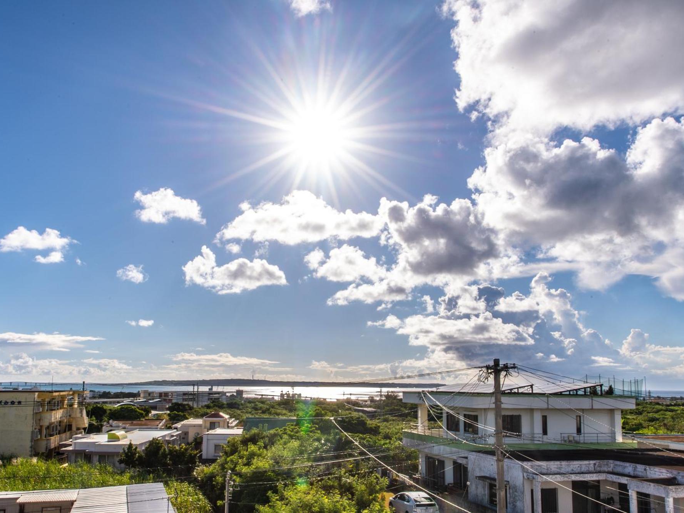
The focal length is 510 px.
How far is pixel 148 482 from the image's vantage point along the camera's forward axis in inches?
1159

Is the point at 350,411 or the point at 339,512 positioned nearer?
the point at 339,512

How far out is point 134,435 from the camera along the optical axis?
48998 mm

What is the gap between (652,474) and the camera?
20633 millimetres

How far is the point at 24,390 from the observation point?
45.7 metres

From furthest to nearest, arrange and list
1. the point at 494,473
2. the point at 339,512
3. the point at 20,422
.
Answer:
the point at 20,422
the point at 494,473
the point at 339,512

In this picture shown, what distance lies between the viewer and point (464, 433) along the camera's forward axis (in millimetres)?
30508

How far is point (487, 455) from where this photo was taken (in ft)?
82.5

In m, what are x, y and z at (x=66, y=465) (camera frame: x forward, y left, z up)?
(36.41, 20.08, -15.27)

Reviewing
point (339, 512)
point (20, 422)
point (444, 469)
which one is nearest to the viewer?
point (339, 512)

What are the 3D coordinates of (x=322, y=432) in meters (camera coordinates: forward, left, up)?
(49.04, 1.92, -17.09)

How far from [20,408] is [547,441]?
134 feet

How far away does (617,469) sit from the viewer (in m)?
22.4

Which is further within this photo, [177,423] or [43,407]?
[177,423]

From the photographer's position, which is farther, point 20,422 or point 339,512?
point 20,422

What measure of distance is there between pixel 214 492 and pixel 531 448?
18353 millimetres

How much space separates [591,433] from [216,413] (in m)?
50.0

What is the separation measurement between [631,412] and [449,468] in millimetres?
60879

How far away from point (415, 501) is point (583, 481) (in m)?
7.54

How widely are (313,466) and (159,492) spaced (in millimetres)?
10859

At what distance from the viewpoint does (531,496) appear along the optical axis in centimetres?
2213

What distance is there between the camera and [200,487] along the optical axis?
31146 mm

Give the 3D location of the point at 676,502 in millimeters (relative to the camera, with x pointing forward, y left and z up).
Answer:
(20231, -13048, -9619)
